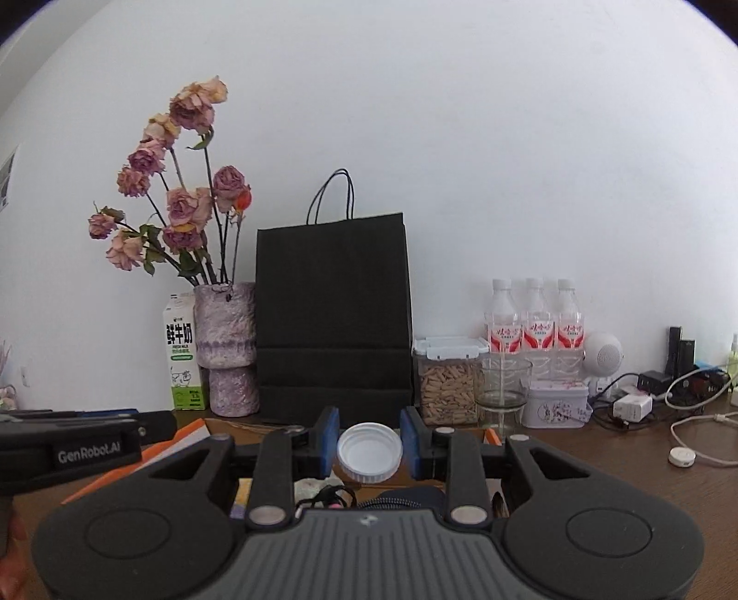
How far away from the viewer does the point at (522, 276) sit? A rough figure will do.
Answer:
~0.58 metres
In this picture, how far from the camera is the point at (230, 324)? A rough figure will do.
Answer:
~0.56 metres
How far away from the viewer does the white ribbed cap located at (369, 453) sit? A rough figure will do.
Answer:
~0.12 metres
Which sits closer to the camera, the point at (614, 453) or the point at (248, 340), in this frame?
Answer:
The point at (614, 453)
